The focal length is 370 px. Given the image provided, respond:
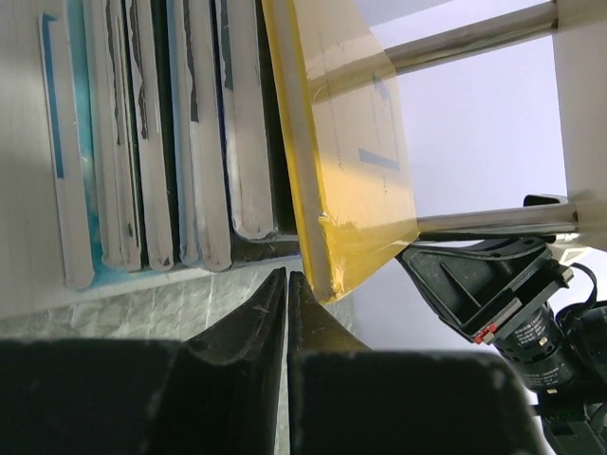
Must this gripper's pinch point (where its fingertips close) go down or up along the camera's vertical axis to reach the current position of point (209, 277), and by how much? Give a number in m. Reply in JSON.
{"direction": "down", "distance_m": 0.033}

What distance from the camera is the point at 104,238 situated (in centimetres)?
18.9

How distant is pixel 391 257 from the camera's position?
223 mm

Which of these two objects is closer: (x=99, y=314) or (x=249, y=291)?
(x=99, y=314)

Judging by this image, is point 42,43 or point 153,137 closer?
point 153,137

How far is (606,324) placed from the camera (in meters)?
0.311

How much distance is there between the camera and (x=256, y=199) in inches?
5.71

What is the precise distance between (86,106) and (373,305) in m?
0.723

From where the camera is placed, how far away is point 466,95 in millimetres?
697

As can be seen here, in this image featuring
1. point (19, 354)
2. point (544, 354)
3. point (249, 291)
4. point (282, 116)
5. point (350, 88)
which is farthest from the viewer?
point (249, 291)

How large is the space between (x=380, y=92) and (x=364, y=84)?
0.050 m

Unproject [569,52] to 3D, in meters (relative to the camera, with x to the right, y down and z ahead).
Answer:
(0.193, -0.128, 0.265)

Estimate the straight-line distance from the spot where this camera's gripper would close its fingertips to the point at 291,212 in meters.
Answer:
0.026

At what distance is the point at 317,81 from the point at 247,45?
32 mm

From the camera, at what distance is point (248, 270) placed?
0.462m

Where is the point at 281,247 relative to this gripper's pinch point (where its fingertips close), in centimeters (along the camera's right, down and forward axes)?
(-0.4, -0.9, 3.5)

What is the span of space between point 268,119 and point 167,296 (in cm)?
25.2

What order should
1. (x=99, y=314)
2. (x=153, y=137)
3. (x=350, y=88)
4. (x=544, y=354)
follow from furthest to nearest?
(x=544, y=354), (x=99, y=314), (x=350, y=88), (x=153, y=137)

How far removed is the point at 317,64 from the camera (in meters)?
0.150

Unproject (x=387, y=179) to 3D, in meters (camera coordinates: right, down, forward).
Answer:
(0.057, -0.034, 0.249)

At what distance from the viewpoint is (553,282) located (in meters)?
0.290

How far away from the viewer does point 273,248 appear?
0.178m

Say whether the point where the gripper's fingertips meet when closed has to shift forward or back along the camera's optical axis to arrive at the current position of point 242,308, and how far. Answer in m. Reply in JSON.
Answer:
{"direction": "back", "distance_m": 0.051}

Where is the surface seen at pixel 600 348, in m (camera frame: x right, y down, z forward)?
(0.251, 0.100, 0.309)

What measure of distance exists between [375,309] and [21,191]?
73.0cm

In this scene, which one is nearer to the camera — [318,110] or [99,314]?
[318,110]

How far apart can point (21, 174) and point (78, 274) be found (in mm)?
57
